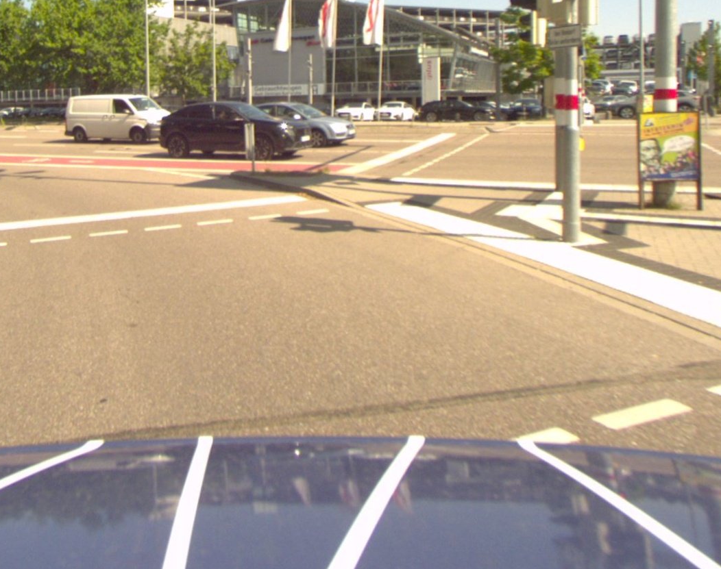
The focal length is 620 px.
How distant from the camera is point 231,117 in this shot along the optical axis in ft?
58.0

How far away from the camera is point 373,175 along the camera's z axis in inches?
563

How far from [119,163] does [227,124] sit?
11.5 ft

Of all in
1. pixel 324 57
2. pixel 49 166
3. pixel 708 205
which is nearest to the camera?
pixel 708 205

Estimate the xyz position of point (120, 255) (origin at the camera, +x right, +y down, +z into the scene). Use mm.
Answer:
(-2831, -250, 7116)

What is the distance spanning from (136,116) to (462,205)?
15.6 m

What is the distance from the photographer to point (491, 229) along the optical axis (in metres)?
8.87

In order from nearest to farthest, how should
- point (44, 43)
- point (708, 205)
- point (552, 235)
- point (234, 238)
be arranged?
point (234, 238) → point (552, 235) → point (708, 205) → point (44, 43)

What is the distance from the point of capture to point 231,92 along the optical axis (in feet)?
213

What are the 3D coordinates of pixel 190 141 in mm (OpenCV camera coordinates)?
(-4912, -3950, 17258)

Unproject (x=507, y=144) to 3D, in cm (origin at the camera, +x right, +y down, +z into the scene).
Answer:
(443, -442, 2086)

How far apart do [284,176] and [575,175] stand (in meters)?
5.91

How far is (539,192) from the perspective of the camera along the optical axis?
12038 millimetres

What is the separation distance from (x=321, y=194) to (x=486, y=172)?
5.06m

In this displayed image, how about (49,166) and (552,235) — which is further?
(49,166)

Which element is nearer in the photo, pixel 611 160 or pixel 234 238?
pixel 234 238

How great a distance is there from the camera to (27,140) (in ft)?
82.8

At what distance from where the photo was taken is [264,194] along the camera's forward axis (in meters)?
11.7

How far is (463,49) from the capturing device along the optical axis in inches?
2338

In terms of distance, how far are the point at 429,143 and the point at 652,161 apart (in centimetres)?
1319

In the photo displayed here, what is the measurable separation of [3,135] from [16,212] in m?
23.3

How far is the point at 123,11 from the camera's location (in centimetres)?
4524

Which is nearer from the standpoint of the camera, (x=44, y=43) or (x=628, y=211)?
(x=628, y=211)
